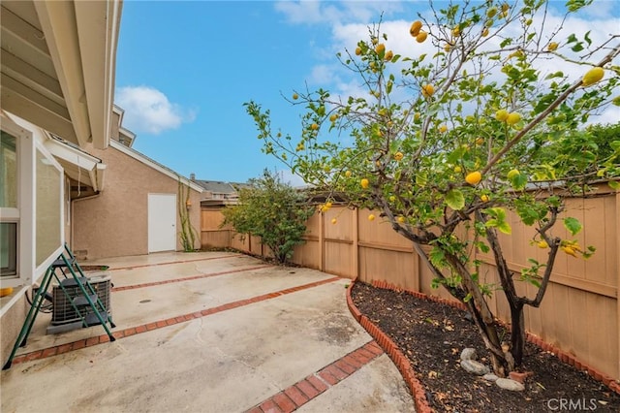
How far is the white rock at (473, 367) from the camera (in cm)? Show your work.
Endpoints: (460, 362), (489, 371)
True size ~ 30.8 cm
Size in pixels = sqrt((489 - 460)**2 + (371 - 362)**2) = 30 px
Focal length ~ 260 px
Depth = focal length * true size / size in pixels = 260 * 30.8 / 30 = 266.9 cm
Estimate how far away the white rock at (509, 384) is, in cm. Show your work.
Endpoints: (495, 381), (524, 388)
True size ~ 27.2 cm
Size in pixels = sqrt((524 - 495)**2 + (388 - 381)**2) = 30 px
Depth = focal length * true size / size in pixels = 260 * 27.2 / 30 = 235.7 cm
